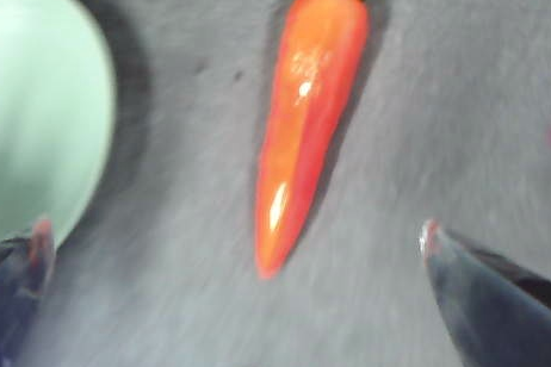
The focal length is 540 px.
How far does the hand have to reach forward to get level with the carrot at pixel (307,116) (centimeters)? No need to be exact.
12 centimeters.

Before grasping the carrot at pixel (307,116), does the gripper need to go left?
No

